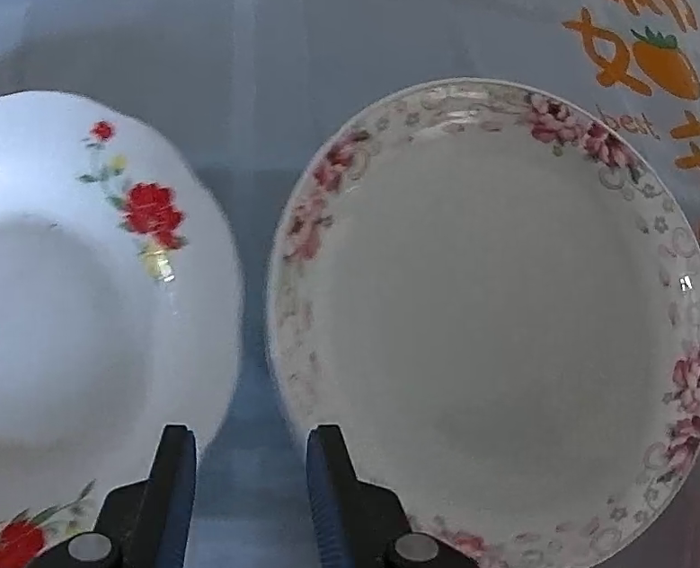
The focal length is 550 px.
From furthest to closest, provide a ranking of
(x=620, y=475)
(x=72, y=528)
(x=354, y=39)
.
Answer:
1. (x=354, y=39)
2. (x=620, y=475)
3. (x=72, y=528)

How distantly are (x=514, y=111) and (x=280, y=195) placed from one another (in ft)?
0.324

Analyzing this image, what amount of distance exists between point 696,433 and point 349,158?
0.165 metres

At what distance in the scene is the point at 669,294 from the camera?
0.675 feet

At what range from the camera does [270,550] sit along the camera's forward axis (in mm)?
173

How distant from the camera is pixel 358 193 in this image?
195 millimetres

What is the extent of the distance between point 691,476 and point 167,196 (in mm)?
253

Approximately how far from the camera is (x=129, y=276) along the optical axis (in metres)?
0.184

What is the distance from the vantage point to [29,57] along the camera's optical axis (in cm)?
21.1

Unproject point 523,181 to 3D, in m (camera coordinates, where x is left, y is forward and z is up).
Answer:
(-0.073, 0.218, 0.042)

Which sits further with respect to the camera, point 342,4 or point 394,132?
point 342,4

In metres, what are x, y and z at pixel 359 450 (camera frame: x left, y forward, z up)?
(-0.004, 0.175, -0.054)

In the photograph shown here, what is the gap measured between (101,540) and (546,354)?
17.9 centimetres

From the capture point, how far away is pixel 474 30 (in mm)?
257

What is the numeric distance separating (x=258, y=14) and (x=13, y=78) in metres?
0.119

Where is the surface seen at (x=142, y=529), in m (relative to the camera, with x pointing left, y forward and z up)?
(0.031, 0.075, -0.038)

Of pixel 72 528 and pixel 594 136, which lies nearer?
pixel 72 528

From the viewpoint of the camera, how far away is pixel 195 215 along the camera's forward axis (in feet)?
0.570

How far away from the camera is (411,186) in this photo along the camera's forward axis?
208 mm

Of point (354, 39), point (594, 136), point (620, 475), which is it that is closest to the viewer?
point (620, 475)

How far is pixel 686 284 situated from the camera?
200 millimetres

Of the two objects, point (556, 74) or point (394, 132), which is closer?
point (394, 132)

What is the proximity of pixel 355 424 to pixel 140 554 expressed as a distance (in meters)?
0.113
